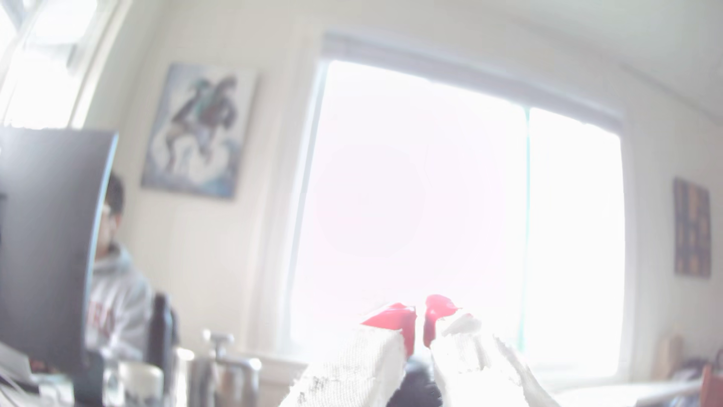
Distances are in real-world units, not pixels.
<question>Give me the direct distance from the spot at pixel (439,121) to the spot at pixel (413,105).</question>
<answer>6.7 cm.</answer>
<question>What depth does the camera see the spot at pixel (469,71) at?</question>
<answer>103.7 cm.</answer>
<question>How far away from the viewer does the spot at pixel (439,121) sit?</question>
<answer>100.2 cm.</answer>
